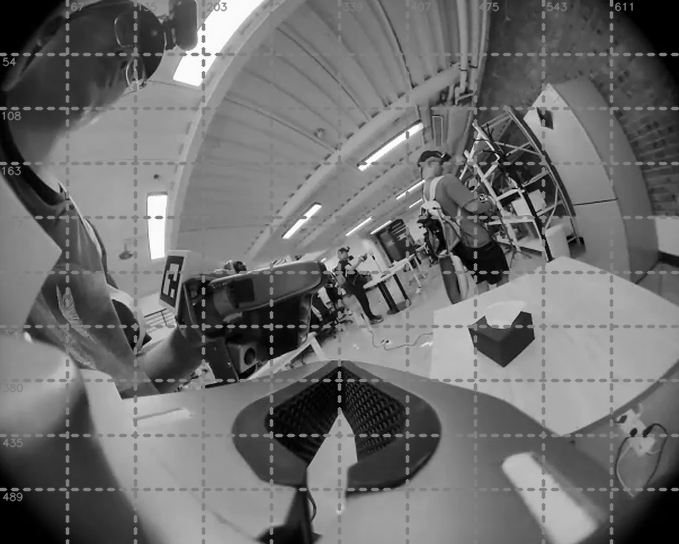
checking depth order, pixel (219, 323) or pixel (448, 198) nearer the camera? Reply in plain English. Looks like pixel (219, 323).
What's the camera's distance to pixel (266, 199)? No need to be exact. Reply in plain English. I'd say 2.7 m.
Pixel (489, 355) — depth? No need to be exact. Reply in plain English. Approximately 0.3 m.
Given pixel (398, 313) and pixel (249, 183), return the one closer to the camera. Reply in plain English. The nearer one is pixel (249, 183).
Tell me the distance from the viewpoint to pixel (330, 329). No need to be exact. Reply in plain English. Around 4.2 m.
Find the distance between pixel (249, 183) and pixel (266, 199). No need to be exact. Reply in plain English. I get 0.6 m.
